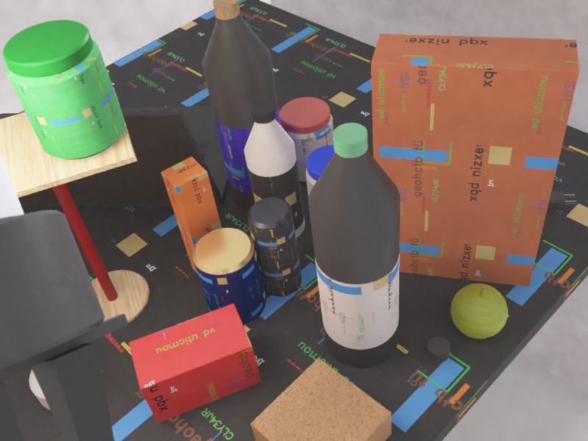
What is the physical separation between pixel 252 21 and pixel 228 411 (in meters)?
0.891

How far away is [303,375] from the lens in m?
0.714

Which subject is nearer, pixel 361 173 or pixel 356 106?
pixel 361 173

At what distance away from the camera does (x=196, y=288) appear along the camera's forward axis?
0.879 metres

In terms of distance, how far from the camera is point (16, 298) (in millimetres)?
254

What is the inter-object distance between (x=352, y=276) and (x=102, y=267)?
0.347m

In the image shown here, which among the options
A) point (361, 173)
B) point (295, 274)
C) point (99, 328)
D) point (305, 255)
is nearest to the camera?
point (99, 328)

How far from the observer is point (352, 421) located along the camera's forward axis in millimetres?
671

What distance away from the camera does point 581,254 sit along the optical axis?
851 millimetres

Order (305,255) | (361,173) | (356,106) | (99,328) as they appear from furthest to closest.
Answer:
(356,106) > (305,255) > (361,173) > (99,328)

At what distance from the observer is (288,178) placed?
0.847 meters

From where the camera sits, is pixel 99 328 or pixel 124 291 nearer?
pixel 99 328

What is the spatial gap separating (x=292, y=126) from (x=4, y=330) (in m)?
0.713

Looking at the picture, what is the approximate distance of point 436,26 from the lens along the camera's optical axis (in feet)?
4.034

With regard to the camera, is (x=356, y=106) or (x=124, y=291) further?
(x=356, y=106)

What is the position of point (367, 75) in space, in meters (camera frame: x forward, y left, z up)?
(1.191, -0.134, 0.263)

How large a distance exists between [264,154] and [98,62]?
254mm

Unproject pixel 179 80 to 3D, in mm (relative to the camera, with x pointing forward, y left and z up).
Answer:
(1245, 216, 265)

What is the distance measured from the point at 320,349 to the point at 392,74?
337mm

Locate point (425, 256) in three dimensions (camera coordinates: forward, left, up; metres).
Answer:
(0.829, -0.165, -0.046)

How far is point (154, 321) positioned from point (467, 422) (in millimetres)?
938

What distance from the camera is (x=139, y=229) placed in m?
0.970

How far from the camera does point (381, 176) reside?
23.79 inches
